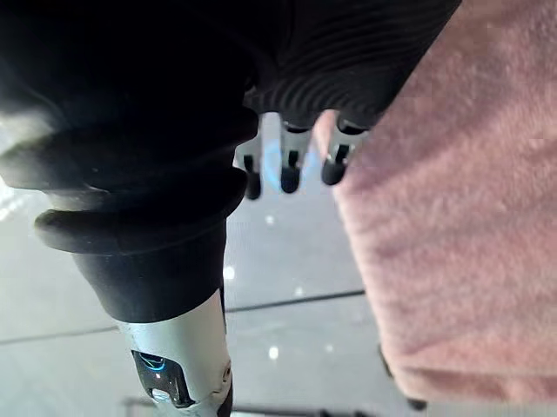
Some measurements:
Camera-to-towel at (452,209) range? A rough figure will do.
8 in.
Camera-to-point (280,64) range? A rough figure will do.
3 in.
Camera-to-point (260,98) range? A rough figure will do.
3 in.
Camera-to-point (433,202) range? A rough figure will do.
8 in.
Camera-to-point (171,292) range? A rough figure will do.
3 in.
